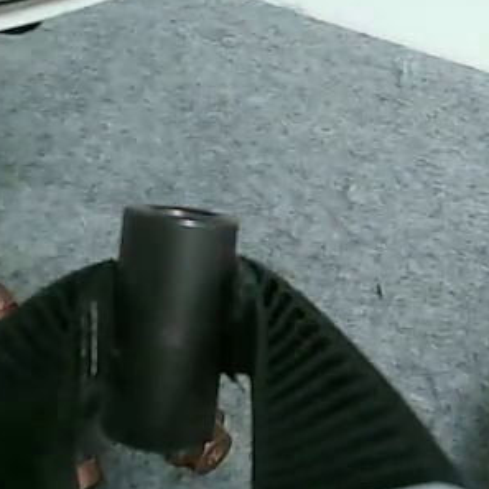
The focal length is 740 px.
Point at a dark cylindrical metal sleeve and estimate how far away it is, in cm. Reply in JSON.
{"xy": [176, 265], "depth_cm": 11.7}
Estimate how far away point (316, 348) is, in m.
0.104
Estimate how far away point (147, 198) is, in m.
0.312
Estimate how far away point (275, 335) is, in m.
0.108
